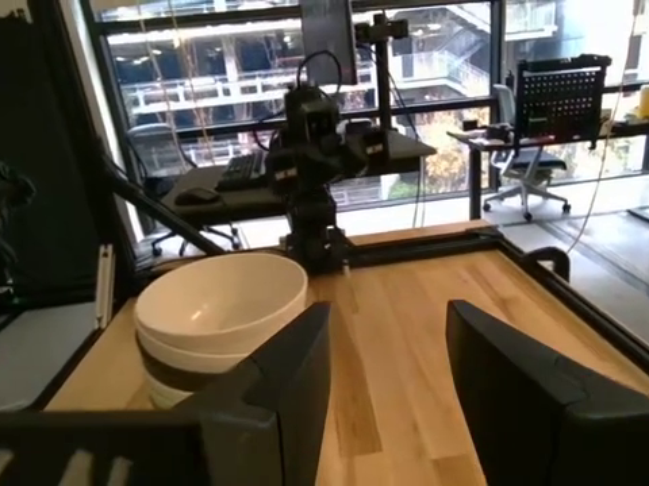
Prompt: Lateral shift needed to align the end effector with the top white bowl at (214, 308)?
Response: Left 15.0 cm

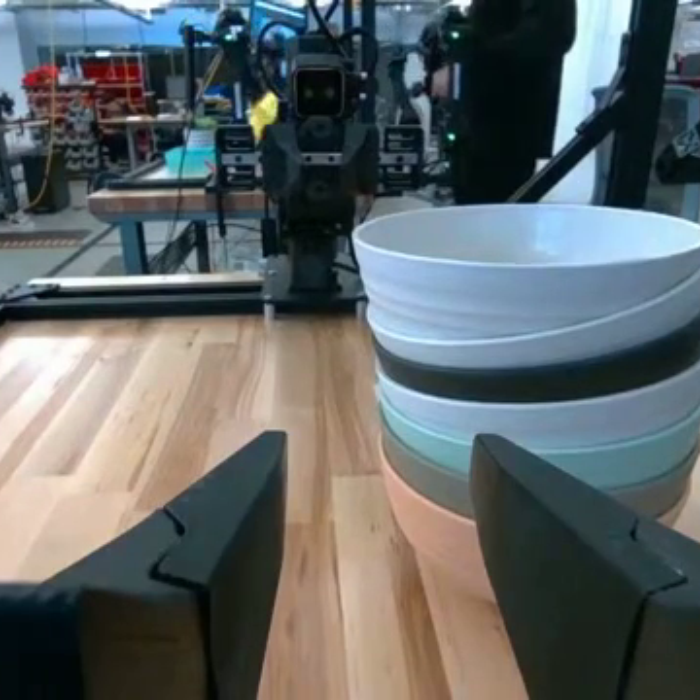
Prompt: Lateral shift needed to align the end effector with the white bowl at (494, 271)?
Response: Right 4.6 cm

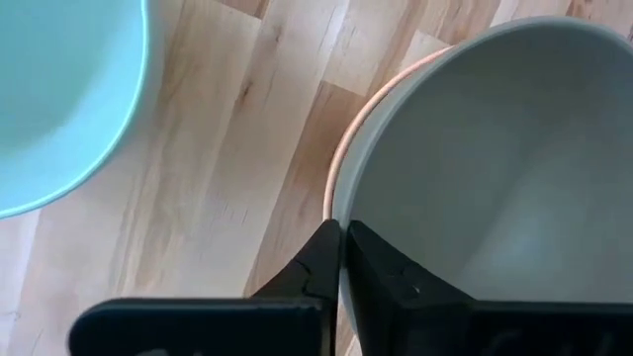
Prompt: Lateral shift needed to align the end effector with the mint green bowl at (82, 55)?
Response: Left 14.6 cm

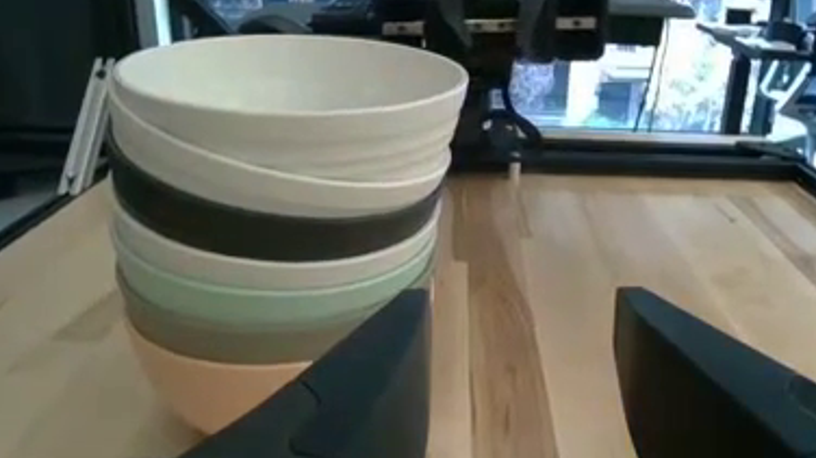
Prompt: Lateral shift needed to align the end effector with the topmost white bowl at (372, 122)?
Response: Left 4.4 cm

